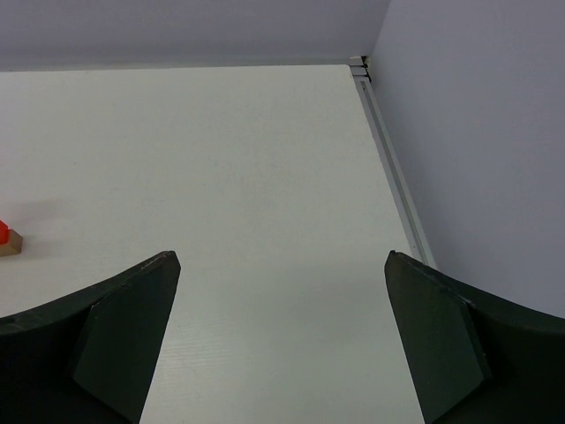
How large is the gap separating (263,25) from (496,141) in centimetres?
45.3

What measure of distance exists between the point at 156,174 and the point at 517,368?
20.38 inches

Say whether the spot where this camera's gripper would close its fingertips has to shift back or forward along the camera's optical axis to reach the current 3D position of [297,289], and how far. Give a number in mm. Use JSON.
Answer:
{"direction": "forward", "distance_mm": 295}

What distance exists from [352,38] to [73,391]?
0.736 m

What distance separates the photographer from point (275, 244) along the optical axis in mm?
475

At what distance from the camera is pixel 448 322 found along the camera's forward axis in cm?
9.1

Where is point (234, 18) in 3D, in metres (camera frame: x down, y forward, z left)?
(-0.344, 0.617, 0.080)

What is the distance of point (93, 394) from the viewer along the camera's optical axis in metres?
0.085

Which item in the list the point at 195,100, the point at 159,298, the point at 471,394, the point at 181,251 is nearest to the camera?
the point at 471,394

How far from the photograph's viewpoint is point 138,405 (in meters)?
0.110

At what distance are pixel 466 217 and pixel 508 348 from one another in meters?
0.433

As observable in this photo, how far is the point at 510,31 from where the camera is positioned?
356 mm

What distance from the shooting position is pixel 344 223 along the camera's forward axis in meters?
0.497

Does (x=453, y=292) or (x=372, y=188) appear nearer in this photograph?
(x=453, y=292)

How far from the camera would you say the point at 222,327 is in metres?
0.415

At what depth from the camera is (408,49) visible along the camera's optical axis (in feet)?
1.823

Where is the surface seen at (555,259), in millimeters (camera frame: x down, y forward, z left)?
(46, 327, -263)

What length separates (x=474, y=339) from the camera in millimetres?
78

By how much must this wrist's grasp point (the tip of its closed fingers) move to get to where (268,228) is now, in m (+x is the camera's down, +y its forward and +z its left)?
(0.004, 0.337, 0.015)

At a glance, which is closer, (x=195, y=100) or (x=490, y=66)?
(x=490, y=66)

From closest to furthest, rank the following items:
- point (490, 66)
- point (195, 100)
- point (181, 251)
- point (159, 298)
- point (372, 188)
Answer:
point (159, 298), point (490, 66), point (181, 251), point (372, 188), point (195, 100)

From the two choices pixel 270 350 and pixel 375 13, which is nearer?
pixel 270 350

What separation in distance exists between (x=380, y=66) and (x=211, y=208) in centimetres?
42.8

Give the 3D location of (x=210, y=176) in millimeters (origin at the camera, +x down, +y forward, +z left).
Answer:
(-52, 525, 104)

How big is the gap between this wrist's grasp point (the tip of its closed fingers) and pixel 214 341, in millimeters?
299

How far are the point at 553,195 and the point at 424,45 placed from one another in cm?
30.2

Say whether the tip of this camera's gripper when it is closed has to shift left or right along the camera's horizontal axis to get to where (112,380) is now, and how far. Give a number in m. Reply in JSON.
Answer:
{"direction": "left", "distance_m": 0.046}
